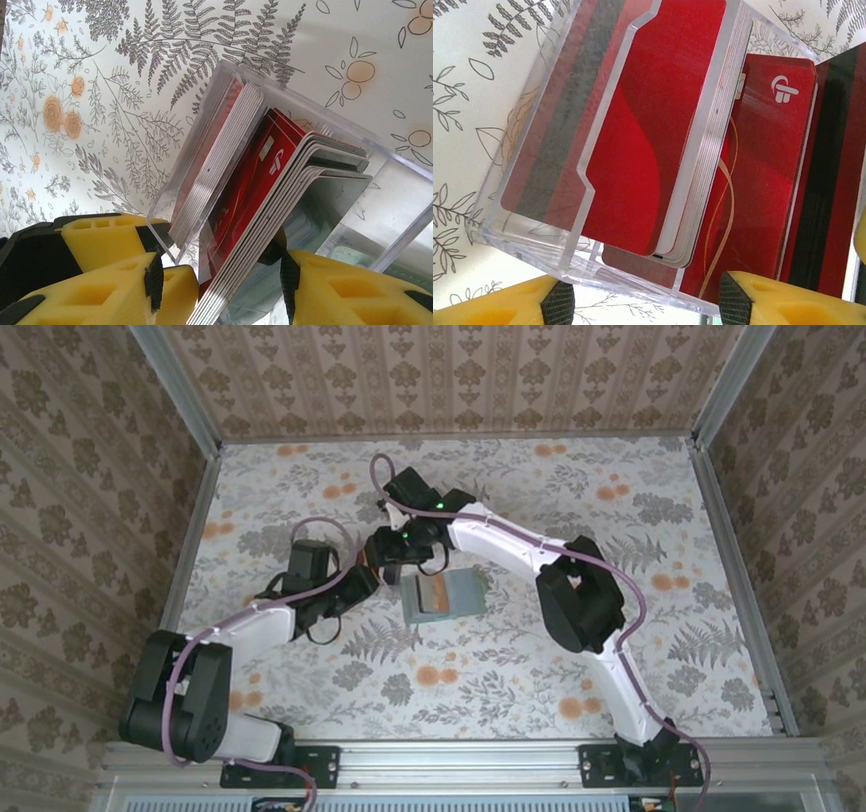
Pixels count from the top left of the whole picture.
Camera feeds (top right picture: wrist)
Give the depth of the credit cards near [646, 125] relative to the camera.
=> 94 mm
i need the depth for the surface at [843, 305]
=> 67 mm
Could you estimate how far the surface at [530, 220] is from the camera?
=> 107 mm
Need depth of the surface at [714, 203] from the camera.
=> 99 mm
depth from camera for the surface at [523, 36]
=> 115 mm
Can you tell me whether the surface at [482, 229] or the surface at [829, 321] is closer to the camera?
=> the surface at [829, 321]
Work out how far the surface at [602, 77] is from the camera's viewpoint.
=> 106 mm
